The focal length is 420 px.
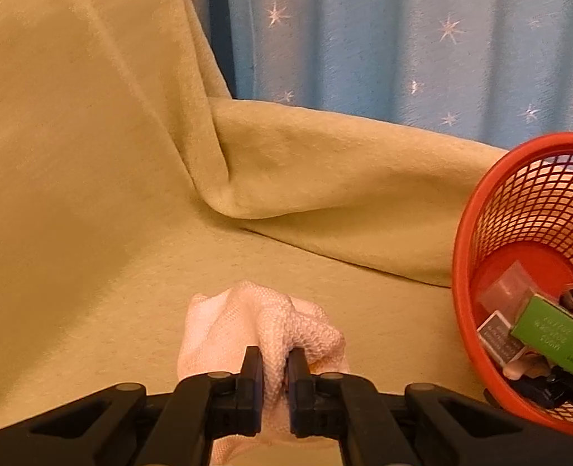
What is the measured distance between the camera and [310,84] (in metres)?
0.605

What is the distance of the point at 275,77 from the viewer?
58.8 cm

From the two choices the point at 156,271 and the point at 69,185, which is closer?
the point at 69,185

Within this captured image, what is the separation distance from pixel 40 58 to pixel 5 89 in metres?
0.043

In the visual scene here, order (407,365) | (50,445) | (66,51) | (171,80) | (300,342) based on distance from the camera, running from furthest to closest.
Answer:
(171,80) → (407,365) → (66,51) → (300,342) → (50,445)

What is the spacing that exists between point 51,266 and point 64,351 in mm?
81

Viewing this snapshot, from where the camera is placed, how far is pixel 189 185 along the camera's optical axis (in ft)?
1.694

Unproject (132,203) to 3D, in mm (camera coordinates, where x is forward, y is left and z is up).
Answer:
(436, 166, 34)

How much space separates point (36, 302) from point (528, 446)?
0.375m

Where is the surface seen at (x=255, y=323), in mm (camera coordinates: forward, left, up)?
(135, 10, -29)

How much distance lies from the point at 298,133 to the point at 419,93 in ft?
0.568

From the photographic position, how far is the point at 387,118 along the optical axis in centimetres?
55.0

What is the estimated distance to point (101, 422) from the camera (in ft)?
0.236

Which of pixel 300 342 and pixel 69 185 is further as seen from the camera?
pixel 69 185

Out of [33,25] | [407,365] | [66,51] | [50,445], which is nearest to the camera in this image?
[50,445]

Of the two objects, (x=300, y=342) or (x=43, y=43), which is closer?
(x=300, y=342)

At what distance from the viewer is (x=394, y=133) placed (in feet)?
1.431

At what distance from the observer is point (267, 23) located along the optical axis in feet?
1.797

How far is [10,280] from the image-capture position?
29.2cm

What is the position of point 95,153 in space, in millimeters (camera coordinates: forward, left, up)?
(367, 180, 77)

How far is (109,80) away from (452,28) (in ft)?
1.321

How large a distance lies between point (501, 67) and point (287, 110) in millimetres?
299

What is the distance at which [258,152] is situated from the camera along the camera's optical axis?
50.0 cm
